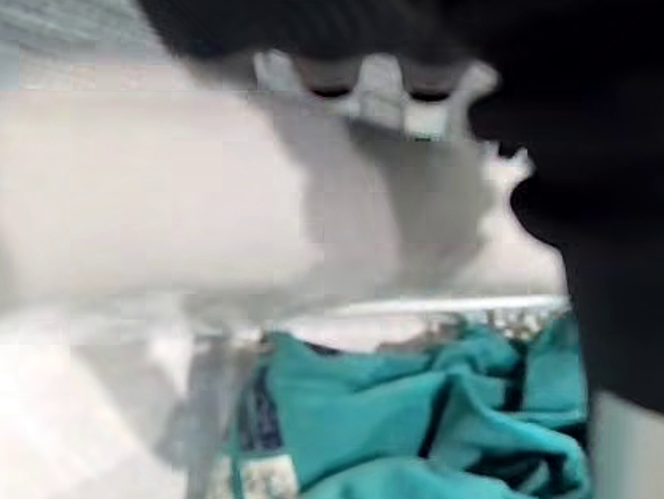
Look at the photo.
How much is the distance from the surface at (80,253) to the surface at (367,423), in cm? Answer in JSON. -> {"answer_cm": 12.3}
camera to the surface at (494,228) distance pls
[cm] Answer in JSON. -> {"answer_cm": 9.3}
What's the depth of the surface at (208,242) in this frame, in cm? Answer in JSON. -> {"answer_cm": 8.5}
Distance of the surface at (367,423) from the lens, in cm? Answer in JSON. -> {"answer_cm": 17.4}
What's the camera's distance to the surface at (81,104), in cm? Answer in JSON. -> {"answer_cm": 7.2}
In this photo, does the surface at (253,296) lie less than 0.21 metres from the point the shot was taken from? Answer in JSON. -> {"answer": true}
